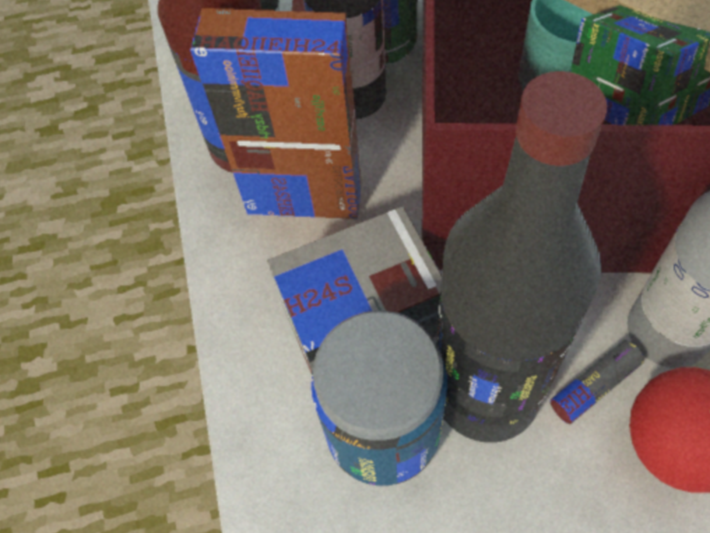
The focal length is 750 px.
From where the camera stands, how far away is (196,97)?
21.65 inches

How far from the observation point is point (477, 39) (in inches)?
26.68

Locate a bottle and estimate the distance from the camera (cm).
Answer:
[522, 266], 32.0 cm

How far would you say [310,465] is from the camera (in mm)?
508

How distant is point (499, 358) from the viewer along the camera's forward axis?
0.376 meters

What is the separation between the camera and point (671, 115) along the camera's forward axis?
50.1 centimetres

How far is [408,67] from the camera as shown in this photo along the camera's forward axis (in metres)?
0.670

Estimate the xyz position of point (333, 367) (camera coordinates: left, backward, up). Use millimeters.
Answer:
(11, -417, -55)

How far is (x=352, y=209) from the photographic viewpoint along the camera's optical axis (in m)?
0.583

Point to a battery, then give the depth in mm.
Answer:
(597, 381), 499 mm

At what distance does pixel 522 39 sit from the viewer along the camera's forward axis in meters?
0.675

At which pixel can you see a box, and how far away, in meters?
[357,279], 0.493 meters
